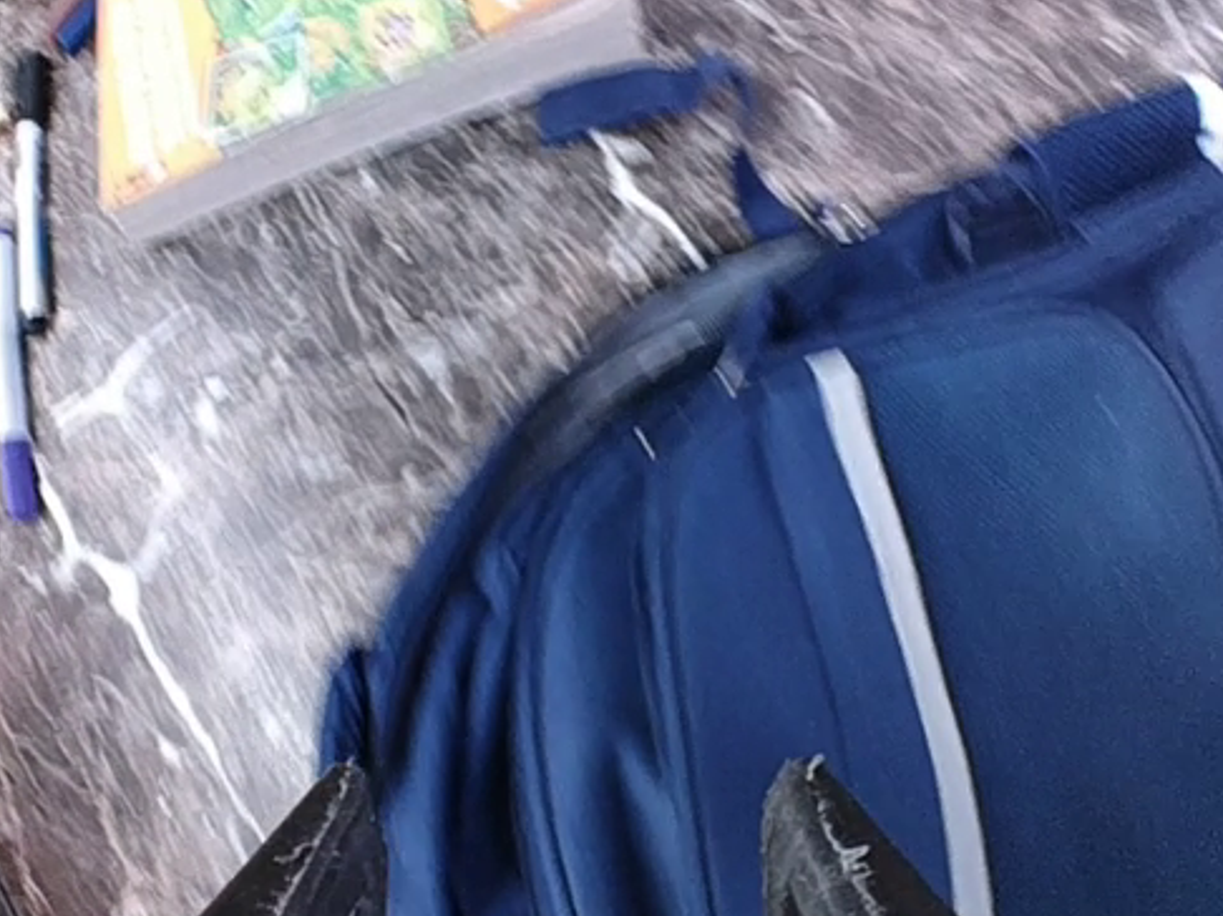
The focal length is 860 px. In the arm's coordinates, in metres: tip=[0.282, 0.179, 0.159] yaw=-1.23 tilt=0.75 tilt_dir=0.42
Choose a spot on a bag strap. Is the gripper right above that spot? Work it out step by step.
Bag strap: pixel (632, 94)
Going straight down, the gripper lands at: (612, 735)
Offset right in the image ~ 0.009 m
Offset up in the image ~ 0.198 m
Image right, in the arm's axes = (cos(yaw), sin(yaw)) = (cos(-1.23), sin(-1.23)) = (0.334, -0.942)
Image up, in the arm's axes = (-sin(yaw), cos(yaw)) = (0.942, 0.334)
Move = offset right * image right + offset up * image up = 0.009 * (0.334, -0.942) + 0.198 * (0.942, 0.334) = (0.190, 0.058) m
Target = tip + move = (0.282, 0.179) + (0.190, 0.058) = (0.472, 0.237) m
Distance to move = sqrt(0.190**2 + 0.058**2) = 0.199 m
Lined up (within 0.02 m)? 0.199 >= 0.02, so no
